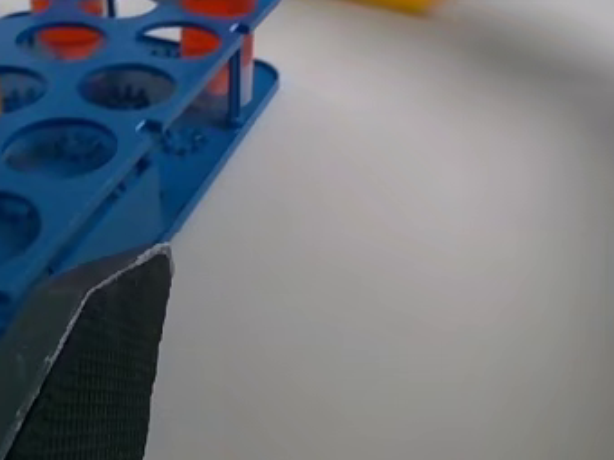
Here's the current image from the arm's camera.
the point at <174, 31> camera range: 10.8in
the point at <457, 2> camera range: 15.6in
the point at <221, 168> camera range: 10.0in
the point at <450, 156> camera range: 10.9in
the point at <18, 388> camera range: 2.5in
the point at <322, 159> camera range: 10.6in
